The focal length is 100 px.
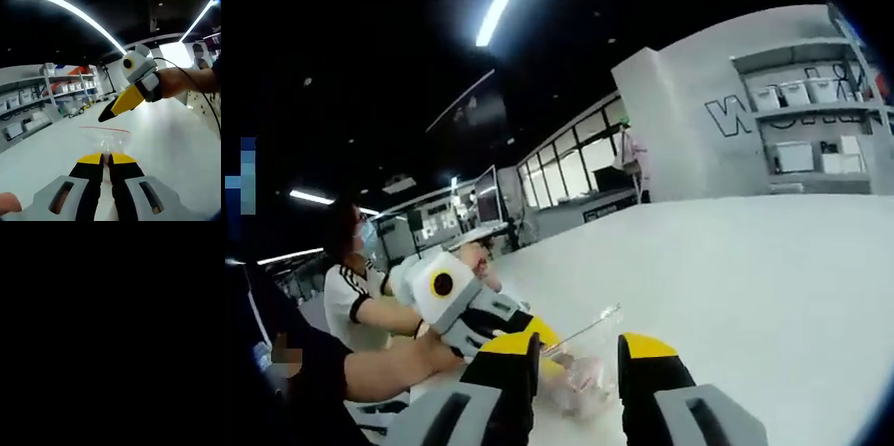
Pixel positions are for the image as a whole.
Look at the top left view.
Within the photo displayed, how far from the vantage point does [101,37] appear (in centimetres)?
292.3

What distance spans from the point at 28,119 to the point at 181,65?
6.670m

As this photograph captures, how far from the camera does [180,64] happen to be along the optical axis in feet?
12.298

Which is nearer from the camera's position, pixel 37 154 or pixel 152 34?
pixel 37 154

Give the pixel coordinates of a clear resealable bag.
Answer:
[105,137]

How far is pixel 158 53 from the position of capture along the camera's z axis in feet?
13.576

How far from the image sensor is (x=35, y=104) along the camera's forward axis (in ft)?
6.227

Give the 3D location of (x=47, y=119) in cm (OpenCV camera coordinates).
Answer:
(-149.5, 22.6, 197.4)

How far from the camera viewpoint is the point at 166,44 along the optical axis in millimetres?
3697

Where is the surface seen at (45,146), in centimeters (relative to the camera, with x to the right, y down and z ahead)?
(-30.7, 17.0, 36.5)

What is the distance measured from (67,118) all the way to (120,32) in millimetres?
3800

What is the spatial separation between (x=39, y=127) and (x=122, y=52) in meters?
4.554

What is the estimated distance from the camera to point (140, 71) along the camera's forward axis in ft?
0.674

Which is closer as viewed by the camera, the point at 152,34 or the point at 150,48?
the point at 152,34

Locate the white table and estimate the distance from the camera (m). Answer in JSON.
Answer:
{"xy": [178, 152], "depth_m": 0.136}

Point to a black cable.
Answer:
[212,110]

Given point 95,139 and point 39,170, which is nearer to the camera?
point 39,170

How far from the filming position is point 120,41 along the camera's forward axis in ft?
11.981

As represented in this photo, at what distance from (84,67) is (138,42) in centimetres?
300.0

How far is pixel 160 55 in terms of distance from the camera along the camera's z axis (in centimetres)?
412.3
